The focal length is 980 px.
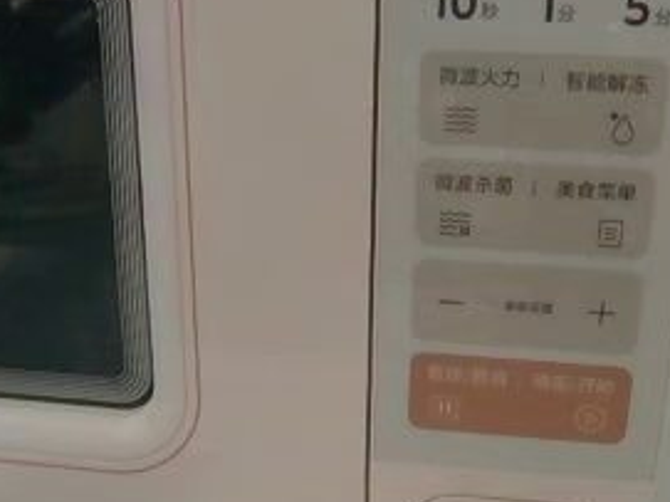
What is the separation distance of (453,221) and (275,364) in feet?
0.213

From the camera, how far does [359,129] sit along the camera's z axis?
0.807ft

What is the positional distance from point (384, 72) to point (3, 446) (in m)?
0.163

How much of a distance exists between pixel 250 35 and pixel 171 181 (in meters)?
0.045

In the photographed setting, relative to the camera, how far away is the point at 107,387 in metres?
0.289

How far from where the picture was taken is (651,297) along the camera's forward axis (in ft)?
0.802

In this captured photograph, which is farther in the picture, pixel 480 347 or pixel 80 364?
pixel 80 364

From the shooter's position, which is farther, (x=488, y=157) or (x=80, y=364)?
(x=80, y=364)

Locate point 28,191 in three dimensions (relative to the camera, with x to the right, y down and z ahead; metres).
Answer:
(-0.085, -0.016, 0.276)

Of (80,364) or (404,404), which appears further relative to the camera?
(80,364)

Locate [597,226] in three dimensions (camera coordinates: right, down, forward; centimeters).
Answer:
(6.6, -0.6, 24.1)

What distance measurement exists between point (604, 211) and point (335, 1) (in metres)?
0.083

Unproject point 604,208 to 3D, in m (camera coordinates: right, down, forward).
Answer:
(0.067, -0.010, 0.240)

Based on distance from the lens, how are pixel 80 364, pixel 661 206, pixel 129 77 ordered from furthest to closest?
pixel 80 364
pixel 129 77
pixel 661 206

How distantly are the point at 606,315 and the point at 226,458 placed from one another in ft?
0.383

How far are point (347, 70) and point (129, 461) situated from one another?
0.439 feet

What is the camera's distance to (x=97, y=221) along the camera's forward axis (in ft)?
0.899

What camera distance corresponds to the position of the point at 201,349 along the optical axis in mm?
275

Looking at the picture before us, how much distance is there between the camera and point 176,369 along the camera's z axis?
0.279m

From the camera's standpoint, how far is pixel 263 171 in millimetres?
255

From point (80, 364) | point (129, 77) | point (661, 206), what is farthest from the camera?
point (80, 364)

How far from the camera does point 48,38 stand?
0.259m

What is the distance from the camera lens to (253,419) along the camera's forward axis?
0.278 meters
